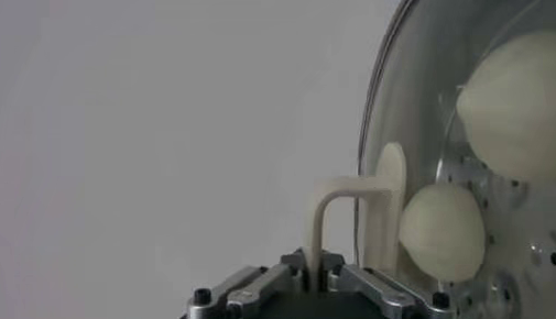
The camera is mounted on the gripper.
Question: The point at (37, 260) — depth? Roughly is fine.
Answer: 52 centimeters, roughly.

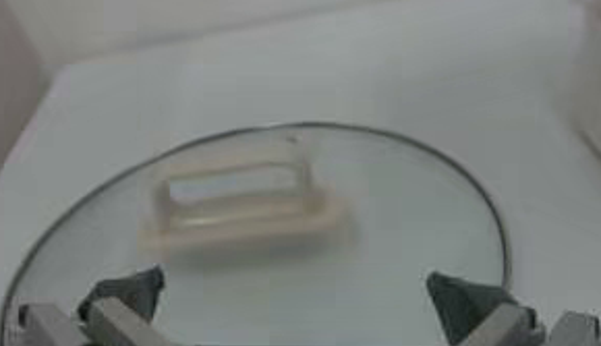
Question: The point at (245, 260) — depth? Roughly is fine.
Answer: 39 centimeters, roughly.

